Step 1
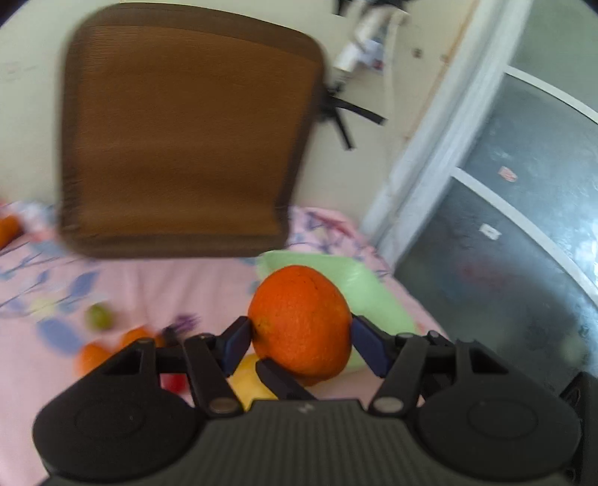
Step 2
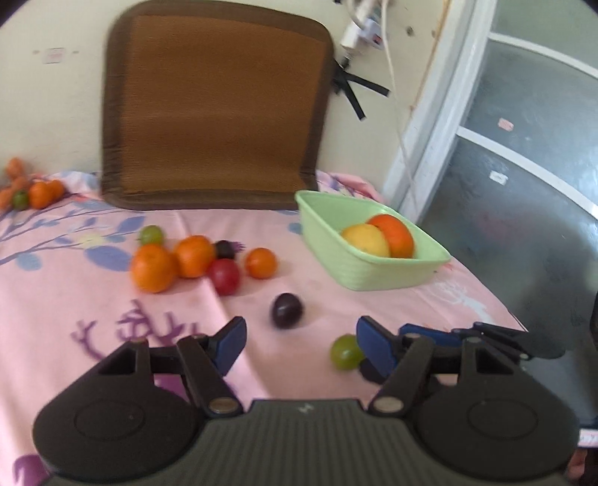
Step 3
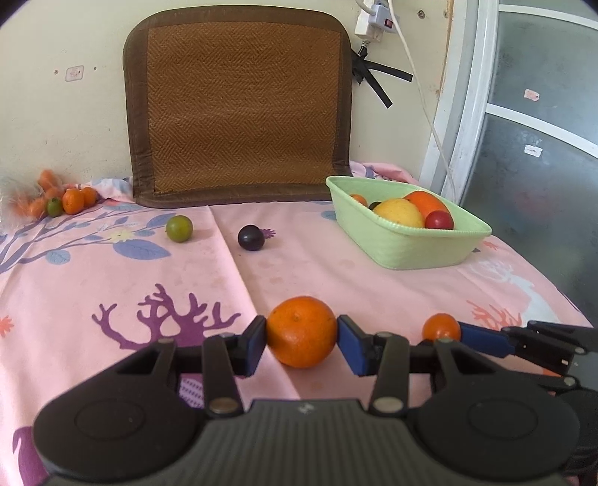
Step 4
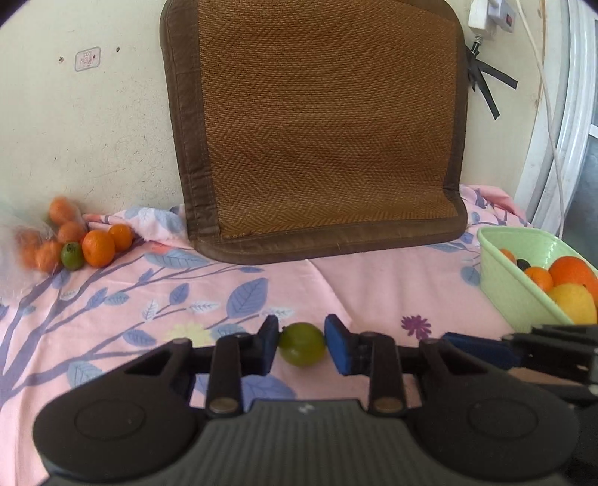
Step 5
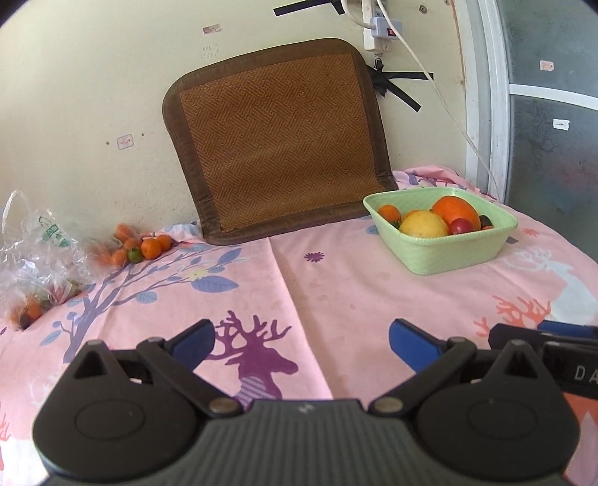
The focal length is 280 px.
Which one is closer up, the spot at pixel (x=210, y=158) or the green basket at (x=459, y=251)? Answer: the green basket at (x=459, y=251)
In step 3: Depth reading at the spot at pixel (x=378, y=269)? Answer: approx. 26.1 cm
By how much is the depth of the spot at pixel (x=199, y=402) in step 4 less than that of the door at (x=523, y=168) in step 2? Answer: 27.1 cm
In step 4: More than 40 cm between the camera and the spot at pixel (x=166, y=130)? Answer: no
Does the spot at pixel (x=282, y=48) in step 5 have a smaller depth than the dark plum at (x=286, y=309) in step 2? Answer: no
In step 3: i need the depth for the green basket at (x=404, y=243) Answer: approx. 23.6 cm
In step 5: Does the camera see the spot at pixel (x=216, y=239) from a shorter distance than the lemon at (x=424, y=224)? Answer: no
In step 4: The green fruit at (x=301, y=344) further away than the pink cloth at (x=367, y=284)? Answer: no
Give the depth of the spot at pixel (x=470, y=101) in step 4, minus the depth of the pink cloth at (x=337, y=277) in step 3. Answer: 8.5 cm
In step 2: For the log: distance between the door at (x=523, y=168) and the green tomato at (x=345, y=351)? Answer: approx. 50.9 cm
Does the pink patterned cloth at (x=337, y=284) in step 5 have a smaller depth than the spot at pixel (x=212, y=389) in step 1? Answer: no
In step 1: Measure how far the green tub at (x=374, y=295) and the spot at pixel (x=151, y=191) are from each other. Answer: approx. 34.1 cm
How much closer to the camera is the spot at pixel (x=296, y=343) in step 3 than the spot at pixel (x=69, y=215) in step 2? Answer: 11.8 cm
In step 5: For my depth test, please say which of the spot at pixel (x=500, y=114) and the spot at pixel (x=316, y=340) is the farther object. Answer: the spot at pixel (x=500, y=114)
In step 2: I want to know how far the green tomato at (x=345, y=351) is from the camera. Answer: approx. 18.7 cm
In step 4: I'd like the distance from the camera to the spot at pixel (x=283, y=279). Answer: approx. 23.0 cm
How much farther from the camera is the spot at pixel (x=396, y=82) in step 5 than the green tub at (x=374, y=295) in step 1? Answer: 9.3 cm
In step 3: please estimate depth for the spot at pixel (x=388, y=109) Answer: approx. 50.7 cm
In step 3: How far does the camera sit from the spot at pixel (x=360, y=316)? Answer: approx. 20.0 cm
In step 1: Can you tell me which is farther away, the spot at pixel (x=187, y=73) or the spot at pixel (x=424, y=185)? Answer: the spot at pixel (x=424, y=185)
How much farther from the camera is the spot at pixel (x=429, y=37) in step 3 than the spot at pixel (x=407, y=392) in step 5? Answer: 37.5 cm
